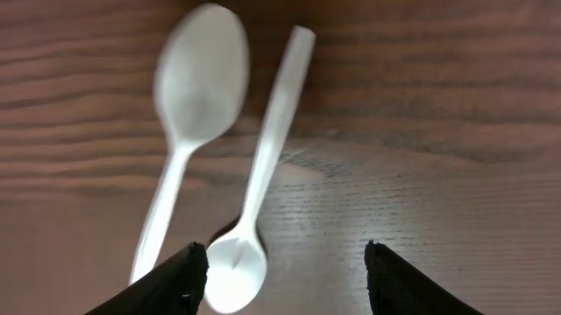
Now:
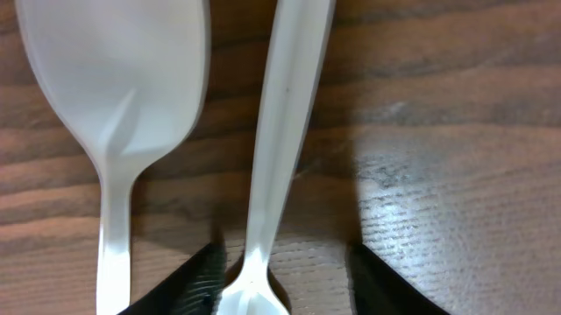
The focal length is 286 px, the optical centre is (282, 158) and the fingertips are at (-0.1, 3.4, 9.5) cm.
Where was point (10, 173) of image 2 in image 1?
[117, 144]
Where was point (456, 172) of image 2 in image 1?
[369, 172]
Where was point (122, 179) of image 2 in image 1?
[183, 152]
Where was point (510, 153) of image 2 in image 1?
[398, 164]
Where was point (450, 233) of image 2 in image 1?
[369, 211]
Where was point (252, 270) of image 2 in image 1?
[245, 224]
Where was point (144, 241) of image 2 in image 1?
[183, 196]
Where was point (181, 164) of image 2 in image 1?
[212, 150]
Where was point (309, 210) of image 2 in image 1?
[283, 186]
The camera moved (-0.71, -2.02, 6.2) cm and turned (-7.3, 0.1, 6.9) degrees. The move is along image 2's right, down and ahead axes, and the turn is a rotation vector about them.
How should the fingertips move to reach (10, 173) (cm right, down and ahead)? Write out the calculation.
Same point in image 1: (117, 144)
Lens distortion: small
Corrected for the turn = (117, 144) rotated by (7.3, -0.1, -6.9) degrees = (112, 127)
Disparity in x = 112 - 10 = 102 px
Pixels from centre = 112 - 282 = -170 px
Depth = (focal length * move right - pixels from centre * move ahead) / disparity = (286 * (-0.71) - (-170) * 6.2) / 102 = (-203.06 - (-1054)) / 102 = 850.94 / 102 = 8.3 cm
Right of the camera = (x - centre x) * depth / focal length = (10 - 282) * 8.3 / 286 = -7.9 cm
Down from the camera = (y - centre y) * depth / focal length = (173 - 158) * 8.3 / 286 = 0.4 cm
From the fingertips = (right, down, depth) - fingertips = (-7.9, 0.4, 8.3) - (-0.1, 3.4, 9.5) = (-7.8, -3.0, -1.2) cm
Between the fingers? no
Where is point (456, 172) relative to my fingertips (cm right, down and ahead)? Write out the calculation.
Same point in image 1: (369, 172)
Lens distortion: small
Corrected for the turn = (369, 172) rotated by (7.3, -0.1, -6.9) degrees = (368, 125)
Disparity in x = 368 - 456 = -88 px
Pixels from centre = 368 - 282 = 86 px
Depth = (focal length * move right - pixels from centre * move ahead) / disparity = (286 * (-0.71) - 86 * 6.2) / (-88) = (-203.06 - 533.2) / (-88) = -736.26 / (-88) = 8.4 cm
Right of the camera = (x - centre x) * depth / focal length = (456 - 282) * 8.4 / 286 = 5.1 cm
Down from the camera = (y - centre y) * depth / focal length = (172 - 158) * 8.4 / 286 = 0.4 cm
From the fingertips = (right, down, depth) - fingertips = (5.1, 0.4, 8.4) - (-0.1, 3.4, 9.5) = (5.2, -3.0, -1.1) cm
Between the fingers? no
